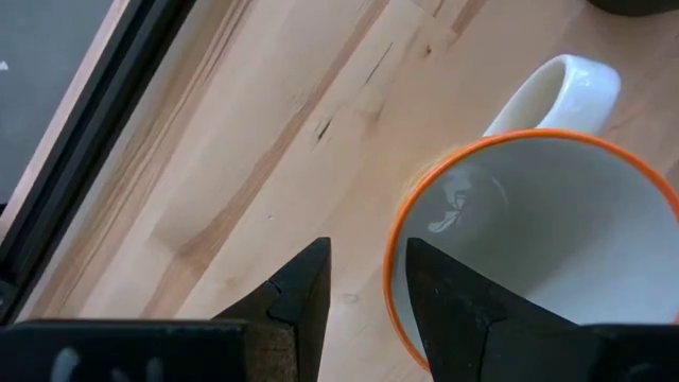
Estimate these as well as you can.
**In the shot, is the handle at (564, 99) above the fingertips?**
yes

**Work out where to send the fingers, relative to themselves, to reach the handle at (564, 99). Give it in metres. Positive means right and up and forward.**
(+0.057, +0.047, +0.011)

